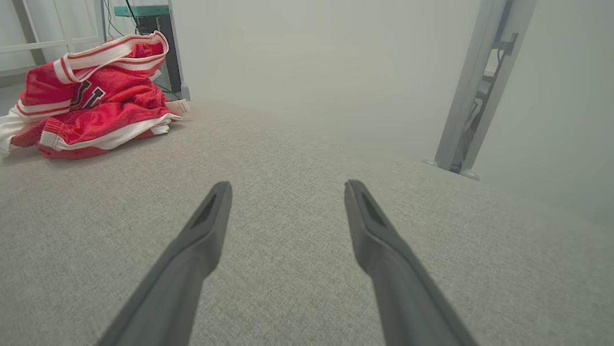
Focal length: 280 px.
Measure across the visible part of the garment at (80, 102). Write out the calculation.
True size ~ 11.7 cm
Edge pixels: (66, 54), (97, 155)
Size in pixels = sqrt((97 - 66)**2 + (155 - 54)**2) = 106 px
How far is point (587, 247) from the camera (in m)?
0.21
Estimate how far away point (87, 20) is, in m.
2.31
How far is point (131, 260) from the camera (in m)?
0.20
